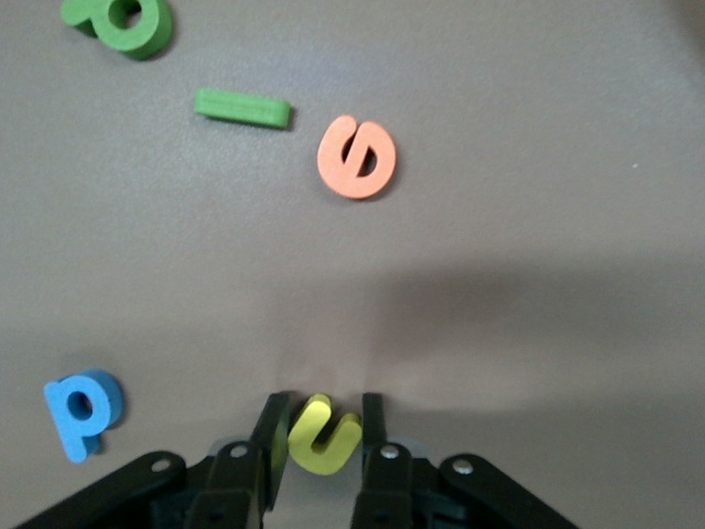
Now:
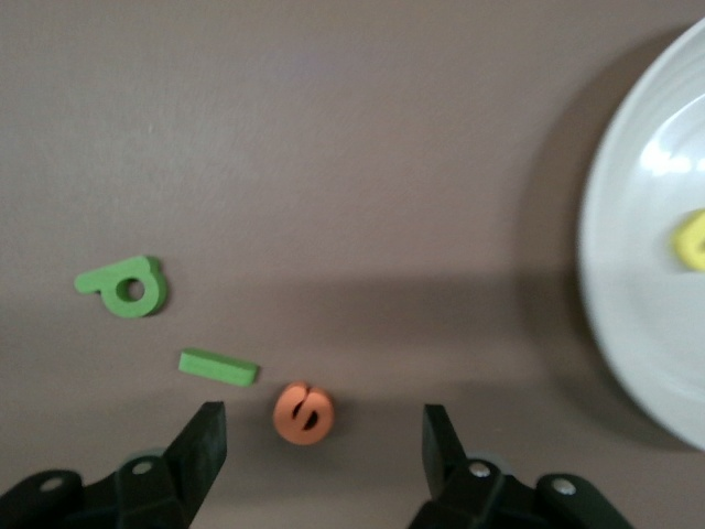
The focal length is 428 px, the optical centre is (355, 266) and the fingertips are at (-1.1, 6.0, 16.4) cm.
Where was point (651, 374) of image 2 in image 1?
out of view
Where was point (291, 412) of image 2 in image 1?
[339, 152]
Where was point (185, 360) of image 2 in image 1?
[202, 95]
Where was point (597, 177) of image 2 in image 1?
out of view
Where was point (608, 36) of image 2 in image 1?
out of view
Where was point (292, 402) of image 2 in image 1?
[340, 138]
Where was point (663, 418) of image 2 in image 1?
out of view
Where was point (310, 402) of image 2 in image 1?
[363, 133]
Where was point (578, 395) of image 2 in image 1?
out of view
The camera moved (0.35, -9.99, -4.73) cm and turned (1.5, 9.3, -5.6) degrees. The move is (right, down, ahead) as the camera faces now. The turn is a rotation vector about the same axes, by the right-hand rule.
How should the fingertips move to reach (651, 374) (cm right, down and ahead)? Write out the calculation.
Same point in image 1: out of view, so can't triangulate
Depth: about 18.7 cm
Right of the camera: about 13.1 cm
Down from the camera: about 4.8 cm
From the fingertips = (right, down, depth) - fingertips = (13.1, 4.8, 18.7) - (-1.1, 6.0, 16.4) = (14.2, -1.2, 2.3) cm
Between the fingers? no
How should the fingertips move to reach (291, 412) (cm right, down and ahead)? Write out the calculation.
Same point in image 1: (339, 152)
Lens distortion: small
Corrected for the turn = (339, 152) rotated by (-1.5, -9.3, 5.6) degrees = (280, 158)
Disparity in y = 158 - 412 = -254 px
Pixels from centre = 158 - 266 = -108 px
Depth = (focal length * move down - pixels from centre * move ahead) / disparity = (428 * (-9.99) - (-108) * (-4.73)) / (-254) = (-4275.72 - 510.84) / (-254) = -4786.56 / (-254) = 18.8 cm
Right of the camera = (x - centre x) * depth / focal length = (291 - 355) * 18.8 / 428 = -2.8 cm
Down from the camera = (y - centre y) * depth / focal length = (412 - 266) * 18.8 / 428 = 6.4 cm
From the fingertips = (right, down, depth) - fingertips = (-2.8, 6.4, 18.8) - (-1.1, 6.0, 16.4) = (-1.7, 0.4, 2.4) cm
Between the fingers? no
